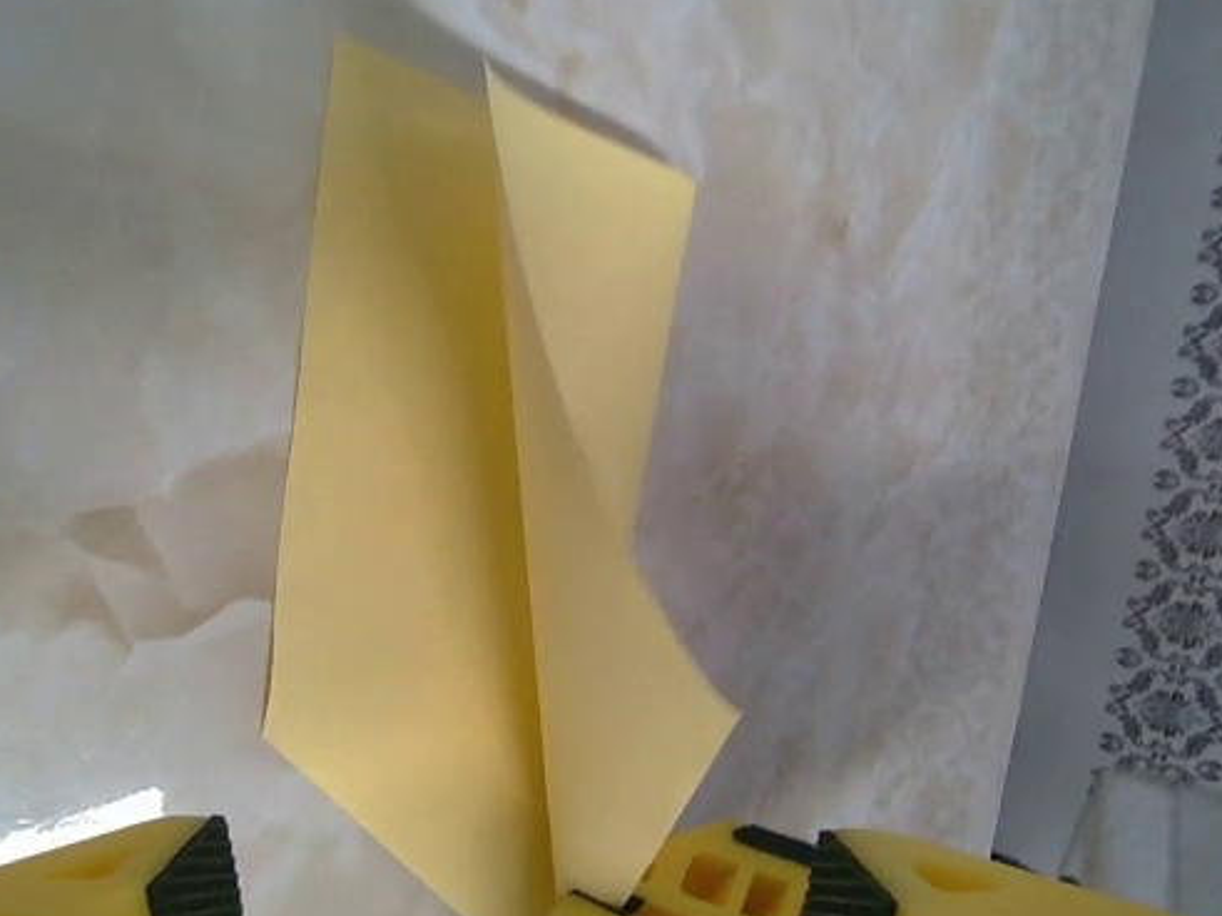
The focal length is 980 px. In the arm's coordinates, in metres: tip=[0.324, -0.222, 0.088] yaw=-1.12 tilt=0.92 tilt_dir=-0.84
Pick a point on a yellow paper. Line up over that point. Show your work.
Yellow paper: pixel (491, 693)
Where the gripper would land: (121, 679)
Error right in the image ~ 0.078 m
Error up in the image ~ -0.028 m
Image right, in the arm's axes = (cos(yaw), sin(yaw)) = (cos(-1.12), sin(-1.12)) = (0.436, -0.900)
Image up, in the arm's axes = (-sin(yaw), cos(yaw)) = (0.900, 0.436)
Move = error right * image right + error up * image up = 0.078 * (0.436, -0.900) + (-0.028) * (0.900, 0.436) = (0.009, -0.082) m
Goal = tip + move = (0.324, -0.222) + (0.009, -0.082) = (0.333, -0.304) m
Distance to move = sqrt(0.009**2 + (-0.082)**2) = 0.082 m
Lined up before the move (within 0.02 m)? 0.082 >= 0.02, so no
